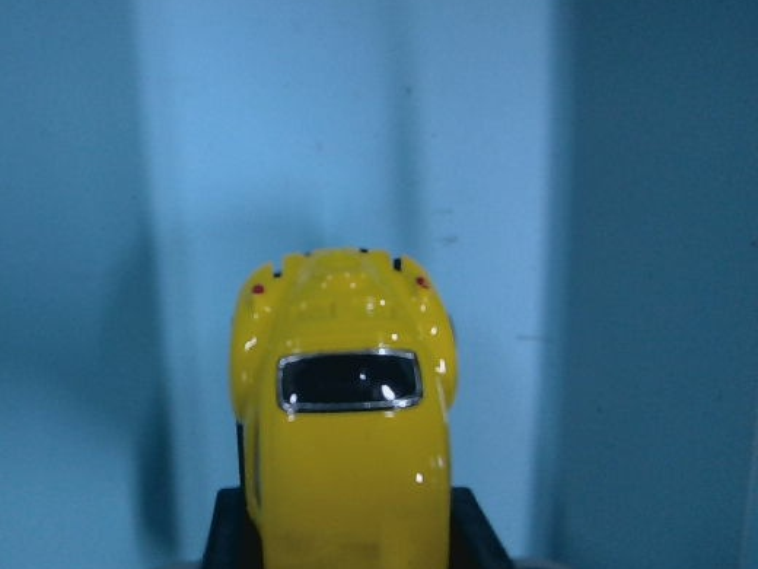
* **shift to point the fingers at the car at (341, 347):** left 0 cm / up 5 cm
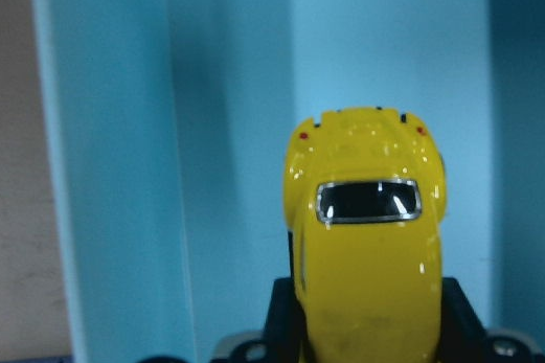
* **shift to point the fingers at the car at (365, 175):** left 0 cm / up 5 cm
